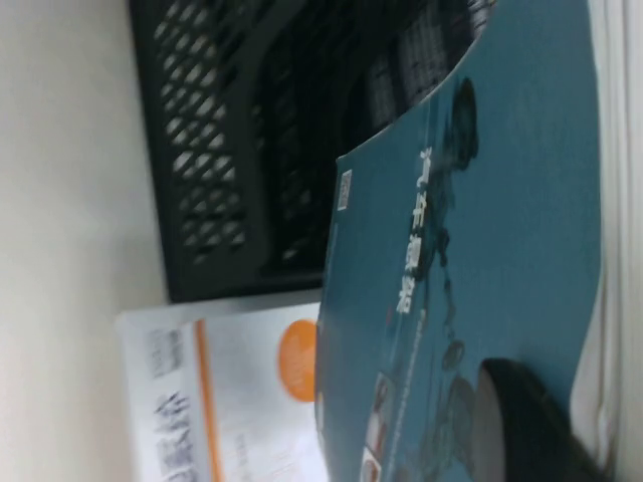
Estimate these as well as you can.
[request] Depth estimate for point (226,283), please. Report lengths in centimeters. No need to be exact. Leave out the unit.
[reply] 38
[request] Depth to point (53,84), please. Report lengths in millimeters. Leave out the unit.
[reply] 412
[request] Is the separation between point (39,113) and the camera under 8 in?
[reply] no
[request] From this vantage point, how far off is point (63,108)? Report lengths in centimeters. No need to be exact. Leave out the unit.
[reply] 41
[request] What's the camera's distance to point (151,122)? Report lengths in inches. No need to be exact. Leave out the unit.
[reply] 16
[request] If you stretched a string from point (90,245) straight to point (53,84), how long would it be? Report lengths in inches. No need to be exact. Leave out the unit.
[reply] 4
